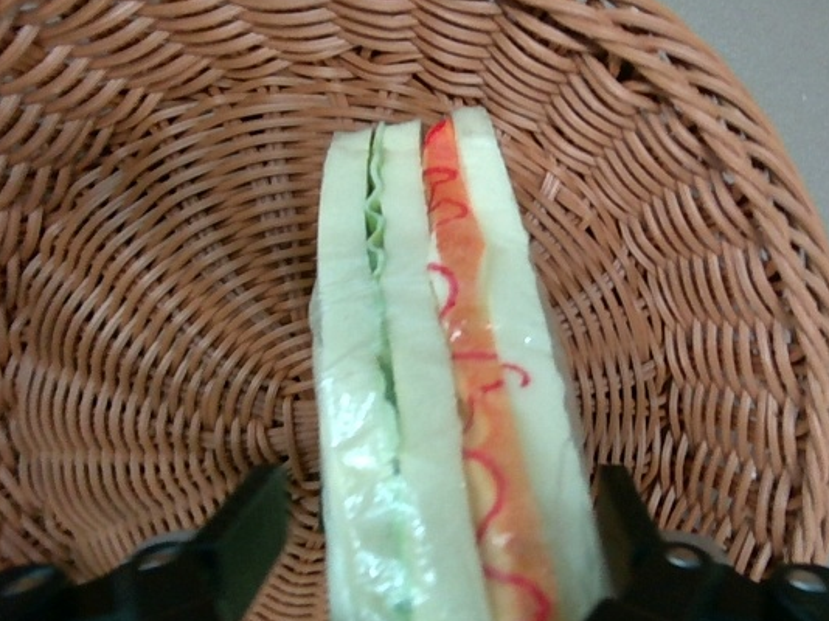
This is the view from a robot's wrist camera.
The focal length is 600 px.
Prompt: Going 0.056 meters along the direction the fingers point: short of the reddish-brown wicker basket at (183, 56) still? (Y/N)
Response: N

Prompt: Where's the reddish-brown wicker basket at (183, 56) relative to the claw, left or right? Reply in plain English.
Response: The side of the gripper that the reddish-brown wicker basket at (183, 56) is on is the left.

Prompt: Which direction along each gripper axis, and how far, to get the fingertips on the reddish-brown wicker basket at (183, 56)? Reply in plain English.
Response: In the gripper frame, the offset from the fingertips to the reddish-brown wicker basket at (183, 56) is 0.074 meters left, 0.115 meters up and 0.025 meters forward.

